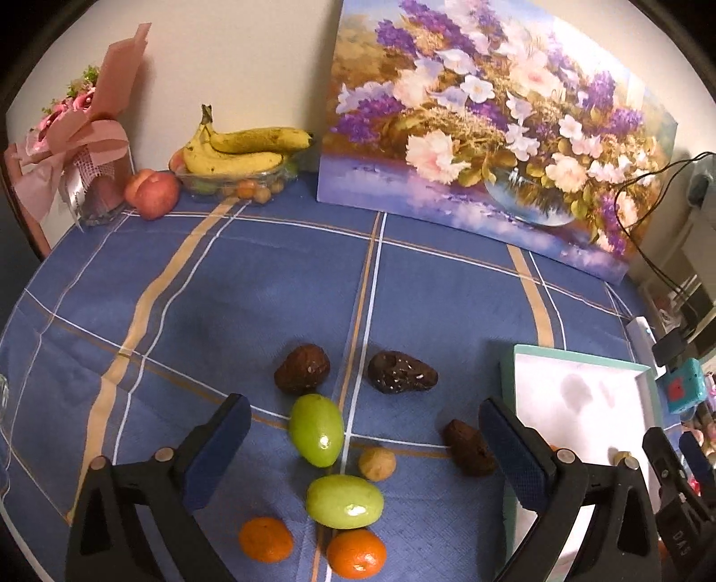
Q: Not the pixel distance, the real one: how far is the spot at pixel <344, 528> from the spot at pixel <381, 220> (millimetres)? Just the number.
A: 341
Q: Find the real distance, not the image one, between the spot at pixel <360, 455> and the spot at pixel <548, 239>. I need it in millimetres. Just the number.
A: 399
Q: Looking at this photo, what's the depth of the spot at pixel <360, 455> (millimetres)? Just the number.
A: 184
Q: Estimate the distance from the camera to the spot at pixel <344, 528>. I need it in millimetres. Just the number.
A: 133
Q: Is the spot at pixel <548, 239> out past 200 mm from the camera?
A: yes
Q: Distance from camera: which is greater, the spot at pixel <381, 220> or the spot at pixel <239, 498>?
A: spot at pixel <381, 220>
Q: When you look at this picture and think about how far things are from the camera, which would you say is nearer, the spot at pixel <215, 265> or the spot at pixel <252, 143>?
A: spot at pixel <215, 265>
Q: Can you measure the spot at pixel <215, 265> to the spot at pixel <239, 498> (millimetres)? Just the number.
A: 232
